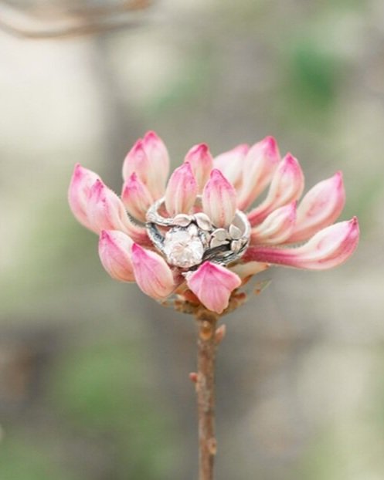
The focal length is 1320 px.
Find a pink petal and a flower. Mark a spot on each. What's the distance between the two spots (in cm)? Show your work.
Pink petal: at (314, 249), depth ≈ 25.7 cm
Flower: at (217, 211), depth ≈ 24.9 cm
Difference in the image plane ≈ 2.0 cm
Depth difference = 25.7 − 24.9 = 0.8 cm
Total distance = √(difference in the image plane² + depth difference²) = √(2.0² + 0.8²) = 2.2 cm
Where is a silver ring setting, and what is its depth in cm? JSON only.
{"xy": [196, 237], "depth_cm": 24.9}
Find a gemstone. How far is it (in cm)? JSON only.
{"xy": [183, 248], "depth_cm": 24.8}
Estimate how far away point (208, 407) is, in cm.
25.2
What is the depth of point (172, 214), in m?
0.26
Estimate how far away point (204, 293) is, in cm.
24.0
